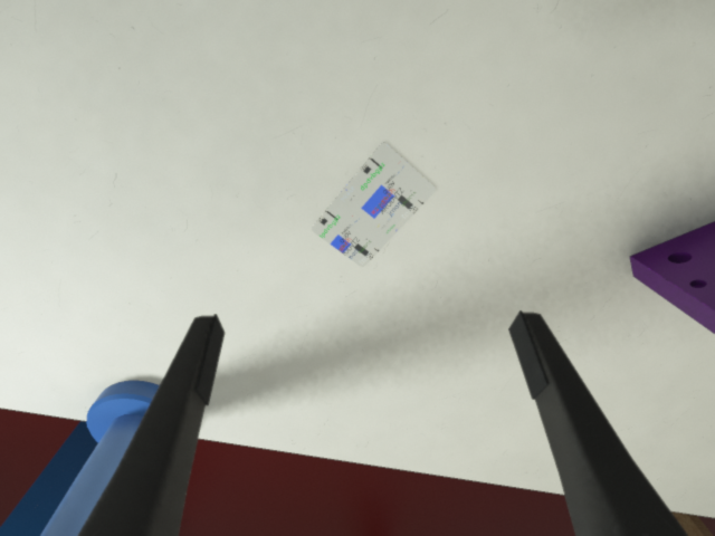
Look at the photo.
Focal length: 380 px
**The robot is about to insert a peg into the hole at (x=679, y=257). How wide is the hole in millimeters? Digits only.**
14

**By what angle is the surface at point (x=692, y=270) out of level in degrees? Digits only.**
90

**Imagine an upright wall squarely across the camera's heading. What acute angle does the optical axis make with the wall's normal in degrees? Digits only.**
63

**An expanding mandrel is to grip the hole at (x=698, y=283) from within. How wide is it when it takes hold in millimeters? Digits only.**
9

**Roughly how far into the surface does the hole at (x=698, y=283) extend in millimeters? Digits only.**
5

